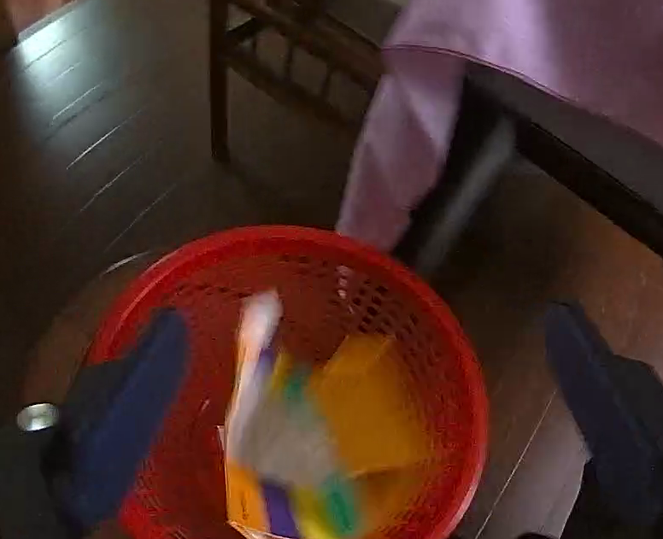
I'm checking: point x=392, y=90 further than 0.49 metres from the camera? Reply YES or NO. NO
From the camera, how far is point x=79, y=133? 1.026 metres
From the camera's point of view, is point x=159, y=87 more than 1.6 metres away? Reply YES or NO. NO
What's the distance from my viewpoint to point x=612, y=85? 0.203 metres
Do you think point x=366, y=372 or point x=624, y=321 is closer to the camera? Point x=366, y=372
